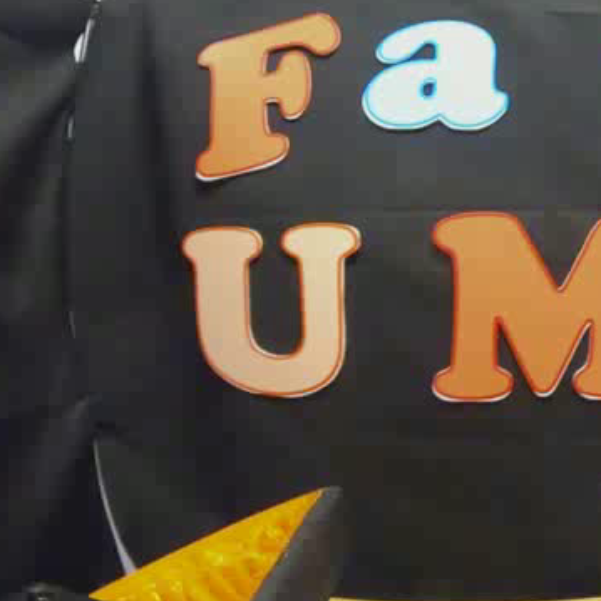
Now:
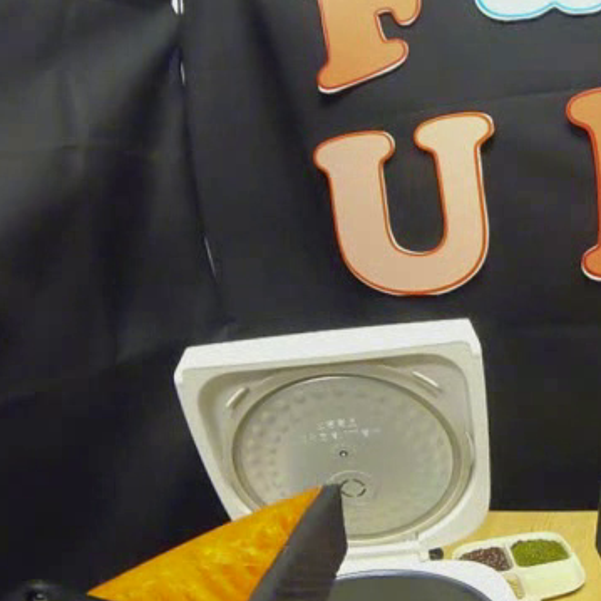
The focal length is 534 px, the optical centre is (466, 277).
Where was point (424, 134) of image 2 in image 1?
[291, 239]
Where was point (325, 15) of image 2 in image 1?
[215, 95]
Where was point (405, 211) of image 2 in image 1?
[266, 313]
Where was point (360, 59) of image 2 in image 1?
[241, 149]
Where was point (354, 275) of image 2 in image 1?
[212, 368]
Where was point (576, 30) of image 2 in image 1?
[457, 147]
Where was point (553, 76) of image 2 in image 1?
[426, 193]
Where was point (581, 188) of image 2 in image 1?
[439, 311]
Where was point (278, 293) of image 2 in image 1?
[141, 374]
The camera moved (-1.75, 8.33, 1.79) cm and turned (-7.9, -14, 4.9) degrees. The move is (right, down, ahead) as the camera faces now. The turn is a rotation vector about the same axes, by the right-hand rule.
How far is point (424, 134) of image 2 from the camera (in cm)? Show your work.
Same point in image 1: (291, 239)
Lens distortion: too large to triangulate
Depth ≈ 81.1 cm
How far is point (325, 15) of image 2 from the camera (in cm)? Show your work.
Same point in image 1: (215, 95)
Lens distortion: too large to triangulate
Depth ≈ 86.0 cm
